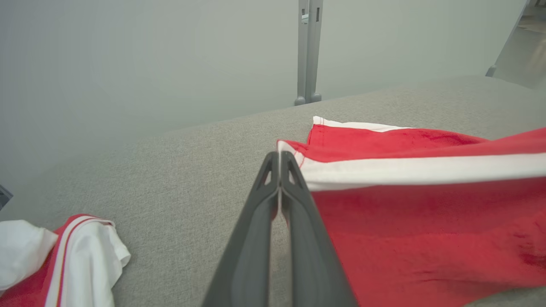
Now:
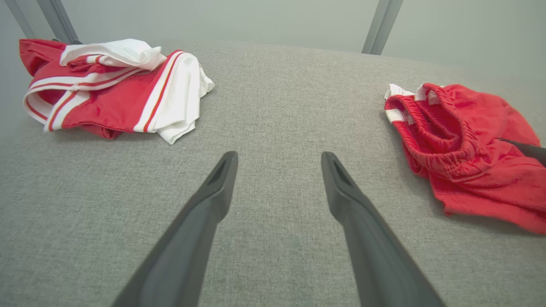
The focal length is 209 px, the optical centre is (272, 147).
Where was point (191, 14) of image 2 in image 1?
[105, 103]
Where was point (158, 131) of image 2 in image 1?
out of view
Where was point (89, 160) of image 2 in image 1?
out of view
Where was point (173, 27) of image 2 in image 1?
[88, 121]
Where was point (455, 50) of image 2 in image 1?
[378, 67]
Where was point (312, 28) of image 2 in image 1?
[241, 84]
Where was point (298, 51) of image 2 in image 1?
[231, 137]
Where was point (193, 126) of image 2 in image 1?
out of view
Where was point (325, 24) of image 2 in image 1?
[253, 77]
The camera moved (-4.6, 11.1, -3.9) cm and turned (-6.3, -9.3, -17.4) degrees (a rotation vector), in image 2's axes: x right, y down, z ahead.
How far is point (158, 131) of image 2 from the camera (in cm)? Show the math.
Match in image 1: out of view, so can't triangulate
Depth ≈ 19.7 cm
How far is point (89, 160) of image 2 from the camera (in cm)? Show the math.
Match in image 1: out of view, so can't triangulate
Depth ≈ 17.7 cm
